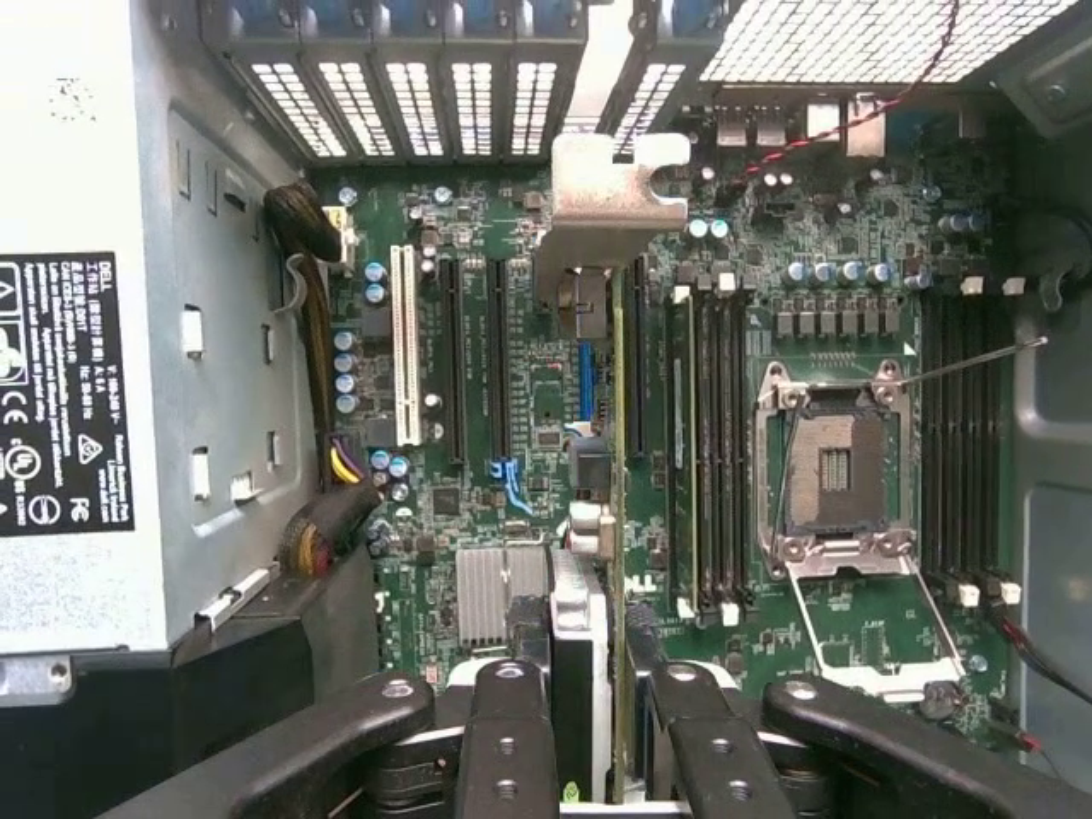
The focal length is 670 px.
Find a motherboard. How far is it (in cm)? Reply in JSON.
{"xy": [813, 490], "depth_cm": 31.6}
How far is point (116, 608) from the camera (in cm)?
15.6
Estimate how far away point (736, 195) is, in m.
0.301
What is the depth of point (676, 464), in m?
0.305
